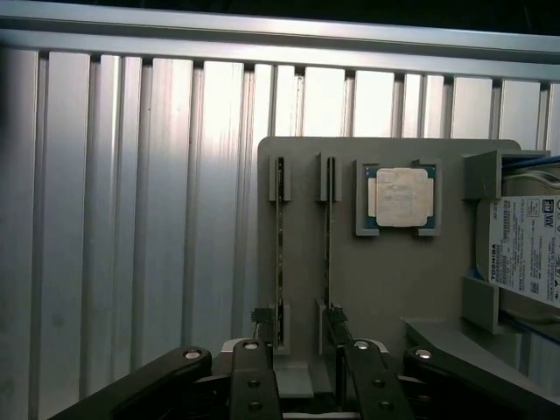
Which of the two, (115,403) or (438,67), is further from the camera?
(438,67)

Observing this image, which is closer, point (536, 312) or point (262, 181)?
point (536, 312)

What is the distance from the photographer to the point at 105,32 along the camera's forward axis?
266mm

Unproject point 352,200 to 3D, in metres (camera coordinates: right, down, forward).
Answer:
(0.056, -0.010, 0.263)

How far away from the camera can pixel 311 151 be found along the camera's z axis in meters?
0.264

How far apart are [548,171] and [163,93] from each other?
0.267m

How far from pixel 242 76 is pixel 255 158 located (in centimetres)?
6.6

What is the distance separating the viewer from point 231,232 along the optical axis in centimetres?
27.1

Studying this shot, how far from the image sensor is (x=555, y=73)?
0.904ft

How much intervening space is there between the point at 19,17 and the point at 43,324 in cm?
23.8

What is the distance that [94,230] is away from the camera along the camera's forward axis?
0.269 m

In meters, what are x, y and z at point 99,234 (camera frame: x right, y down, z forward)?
(-0.141, 0.016, 0.269)

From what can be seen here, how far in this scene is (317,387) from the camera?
10.31 inches

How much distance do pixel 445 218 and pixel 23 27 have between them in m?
0.359

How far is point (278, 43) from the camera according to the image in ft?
0.890

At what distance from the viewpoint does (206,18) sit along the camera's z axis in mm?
265

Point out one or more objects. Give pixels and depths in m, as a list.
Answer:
- processor chip (401,196): 0.253 m
- hard drive (526,249): 0.209 m

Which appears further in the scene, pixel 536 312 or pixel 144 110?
pixel 144 110
